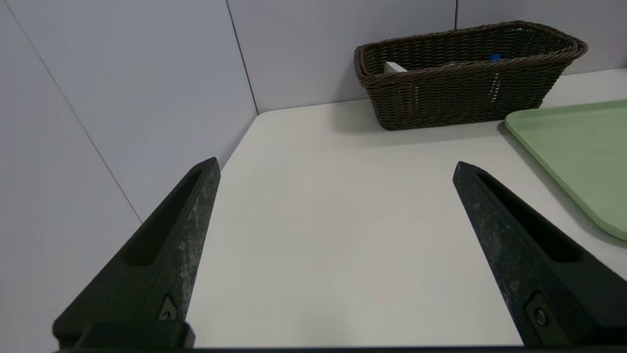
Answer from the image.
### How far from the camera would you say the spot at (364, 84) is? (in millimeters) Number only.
454

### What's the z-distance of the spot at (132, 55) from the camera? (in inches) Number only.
13.4

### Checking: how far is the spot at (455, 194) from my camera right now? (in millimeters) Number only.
352

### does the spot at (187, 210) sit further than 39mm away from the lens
yes

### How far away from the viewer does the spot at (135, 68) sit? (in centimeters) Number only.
34.6

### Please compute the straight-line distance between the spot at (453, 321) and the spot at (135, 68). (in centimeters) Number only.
39.3

